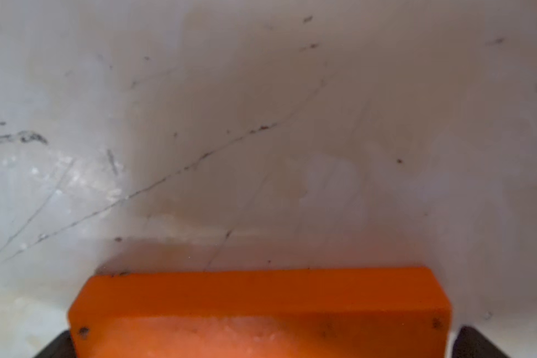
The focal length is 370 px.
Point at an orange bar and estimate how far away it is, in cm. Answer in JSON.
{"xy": [293, 335], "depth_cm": 8.8}
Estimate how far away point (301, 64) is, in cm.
8.4
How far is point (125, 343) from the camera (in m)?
0.089
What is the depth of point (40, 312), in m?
0.105
